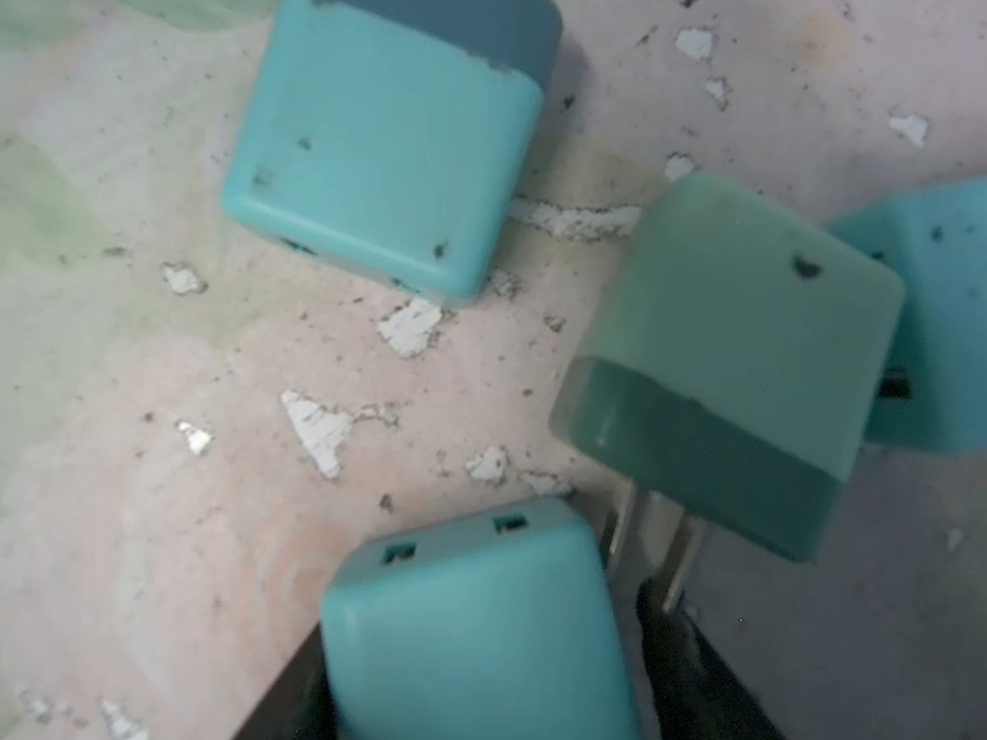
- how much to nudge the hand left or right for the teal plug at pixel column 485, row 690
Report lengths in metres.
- Left by 0.001 m.
